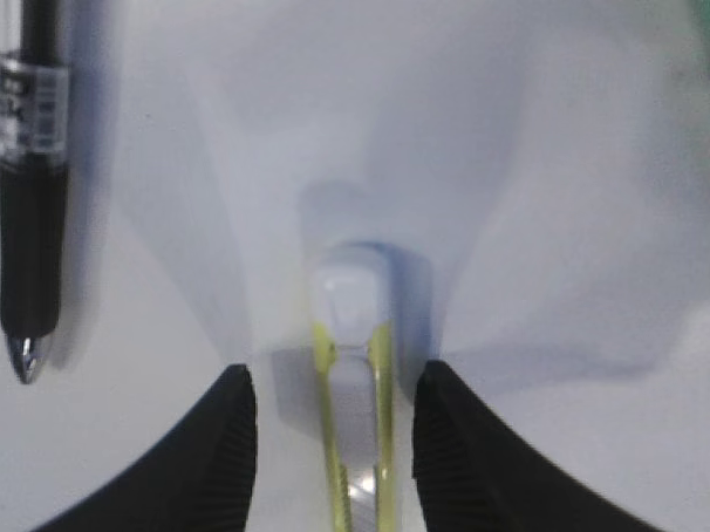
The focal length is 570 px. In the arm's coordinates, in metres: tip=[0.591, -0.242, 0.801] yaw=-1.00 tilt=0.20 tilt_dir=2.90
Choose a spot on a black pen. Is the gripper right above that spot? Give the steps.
Black pen: at (34, 29)
Spot straight below the gripper: (331, 379)
Offset right in the image ≈ -0.049 m
Offset up in the image ≈ 0.067 m
Image right, in the arm's axes = (cos(yaw), sin(yaw)) = (cos(-1.00), sin(-1.00)) = (0.540, -0.841)
Image up, in the arm's axes = (-sin(yaw), cos(yaw)) = (0.841, 0.540)
Move = offset right × image right + offset up × image up = -0.049 × (0.540, -0.841) + 0.067 × (0.841, 0.540) = (0.030, 0.077) m
Target = tip + move = (0.591, -0.242) + (0.030, 0.077) = (0.621, -0.165) m
Length of the move = √(0.030² + 0.077²) = 0.083 m
Lined up (within 0.02 m)? 0.083 ≥ 0.02, so no
